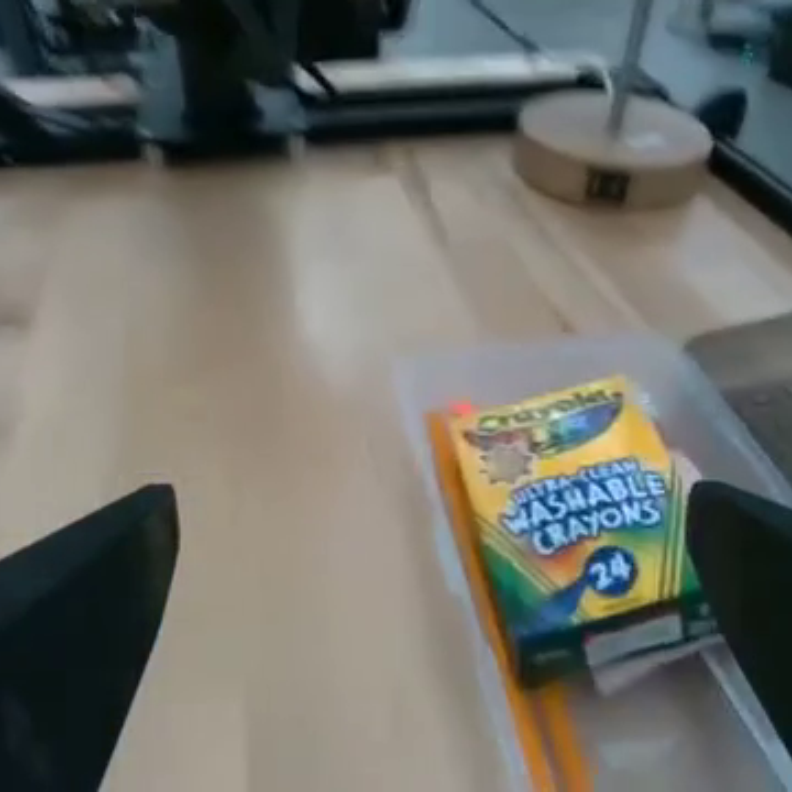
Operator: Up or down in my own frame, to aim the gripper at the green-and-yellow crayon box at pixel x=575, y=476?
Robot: down
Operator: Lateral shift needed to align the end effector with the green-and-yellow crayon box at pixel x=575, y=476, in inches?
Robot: right: 2.2 inches
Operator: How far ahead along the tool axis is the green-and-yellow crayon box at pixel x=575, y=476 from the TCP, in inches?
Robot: 4.9 inches
